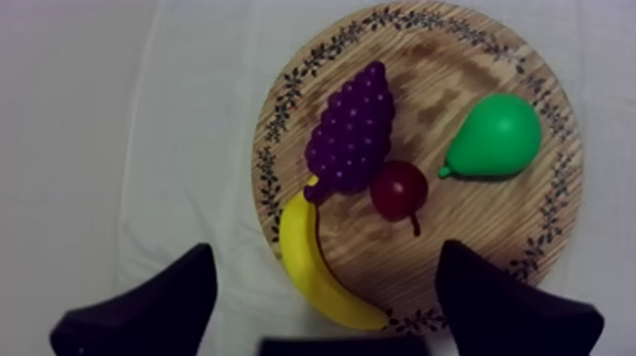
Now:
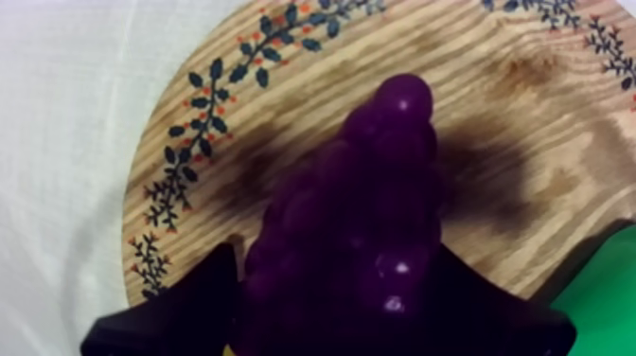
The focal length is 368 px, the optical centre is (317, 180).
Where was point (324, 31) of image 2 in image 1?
[335, 52]
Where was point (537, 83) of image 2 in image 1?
[426, 54]
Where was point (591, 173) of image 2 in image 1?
[466, 88]
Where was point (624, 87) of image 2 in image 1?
[473, 44]
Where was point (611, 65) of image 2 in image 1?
[464, 36]
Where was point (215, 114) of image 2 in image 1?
[296, 89]
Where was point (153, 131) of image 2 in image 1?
[269, 100]
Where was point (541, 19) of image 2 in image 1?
[423, 27]
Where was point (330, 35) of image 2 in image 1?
[338, 53]
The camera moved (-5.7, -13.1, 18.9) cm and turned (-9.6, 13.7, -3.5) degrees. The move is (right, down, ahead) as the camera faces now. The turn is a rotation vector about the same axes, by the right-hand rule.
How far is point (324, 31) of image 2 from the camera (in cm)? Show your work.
Match in image 1: (335, 52)
Lens distortion: too large to triangulate
Depth ≈ 13.9 cm
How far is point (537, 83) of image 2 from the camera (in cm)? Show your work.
Match in image 1: (426, 54)
Lens distortion: too large to triangulate
Depth ≈ 13.2 cm
